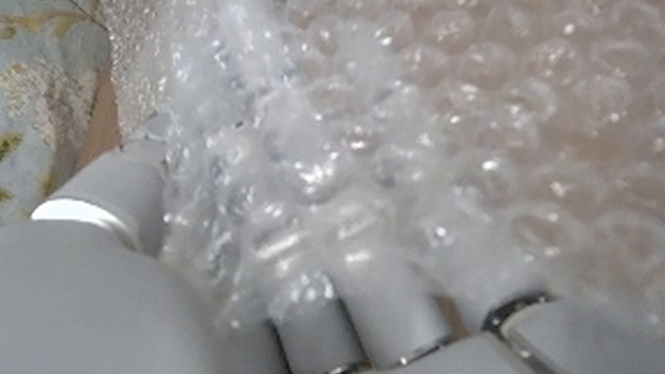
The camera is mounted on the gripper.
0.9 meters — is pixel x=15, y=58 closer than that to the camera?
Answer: yep
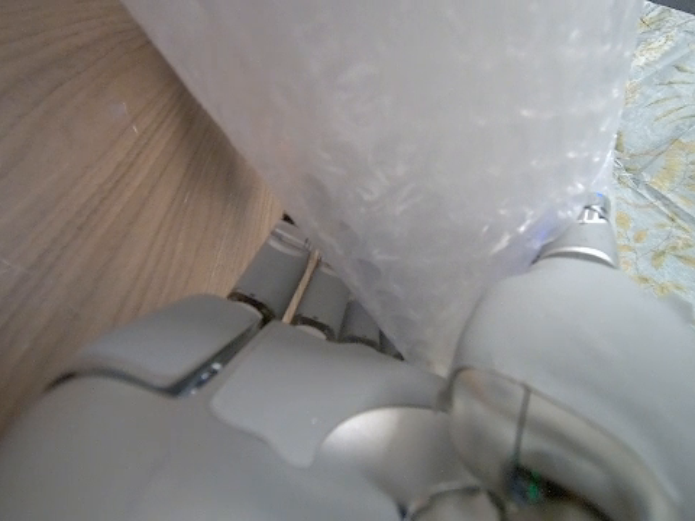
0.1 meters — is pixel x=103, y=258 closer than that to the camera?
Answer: nope
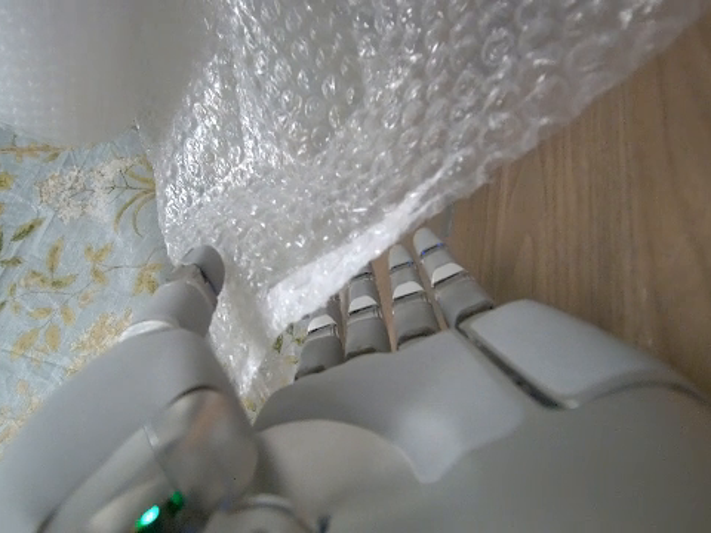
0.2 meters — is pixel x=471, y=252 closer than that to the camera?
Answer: nope
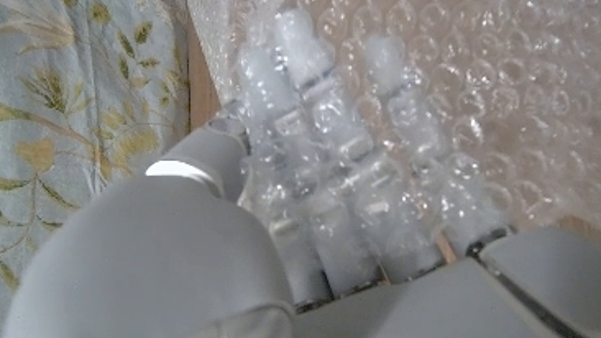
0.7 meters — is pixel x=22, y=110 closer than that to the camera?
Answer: yep
